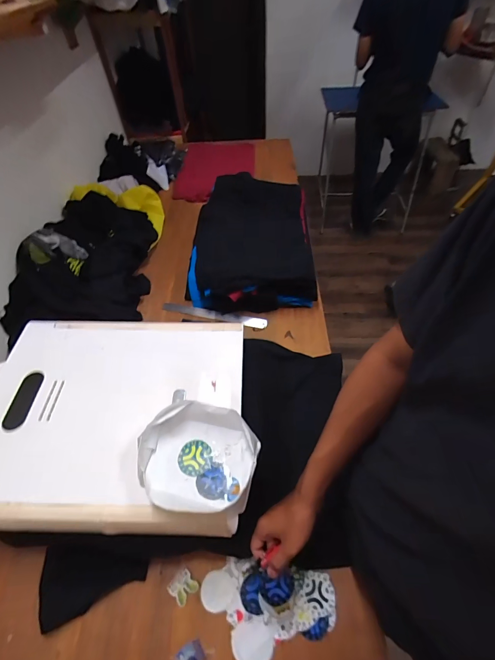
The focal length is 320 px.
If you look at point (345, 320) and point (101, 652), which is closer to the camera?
point (101, 652)

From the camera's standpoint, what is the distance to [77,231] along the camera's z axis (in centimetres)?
99.7

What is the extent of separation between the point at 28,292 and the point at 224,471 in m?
0.752

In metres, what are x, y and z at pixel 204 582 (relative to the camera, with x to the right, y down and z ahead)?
(-0.077, 0.443, 0.573)

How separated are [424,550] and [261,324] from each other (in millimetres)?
657

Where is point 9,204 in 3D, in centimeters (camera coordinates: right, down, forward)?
(-79.5, -41.9, 104.2)

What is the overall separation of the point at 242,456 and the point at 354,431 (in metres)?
0.198

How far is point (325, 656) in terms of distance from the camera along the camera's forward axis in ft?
1.699

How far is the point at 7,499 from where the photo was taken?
519 mm

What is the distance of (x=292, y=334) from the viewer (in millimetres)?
914

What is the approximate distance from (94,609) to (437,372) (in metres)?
0.673

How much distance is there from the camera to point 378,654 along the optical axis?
51.9cm

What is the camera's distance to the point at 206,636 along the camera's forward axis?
1.747 feet

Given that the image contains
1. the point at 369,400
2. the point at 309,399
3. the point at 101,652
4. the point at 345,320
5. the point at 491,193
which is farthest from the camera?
the point at 345,320

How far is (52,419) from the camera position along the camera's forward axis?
23.65 inches

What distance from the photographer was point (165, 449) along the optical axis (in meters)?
0.552

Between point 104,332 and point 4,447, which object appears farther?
point 104,332

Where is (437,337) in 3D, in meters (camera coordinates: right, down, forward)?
(0.193, 0.007, 0.328)

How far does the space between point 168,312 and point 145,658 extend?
0.734m

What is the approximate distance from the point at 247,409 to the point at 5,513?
45.9 centimetres

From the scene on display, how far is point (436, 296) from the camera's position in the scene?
1.091ft

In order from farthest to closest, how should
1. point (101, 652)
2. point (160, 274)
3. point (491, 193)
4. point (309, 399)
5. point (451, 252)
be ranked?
1. point (160, 274)
2. point (309, 399)
3. point (101, 652)
4. point (451, 252)
5. point (491, 193)

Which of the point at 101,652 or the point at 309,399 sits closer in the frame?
the point at 101,652
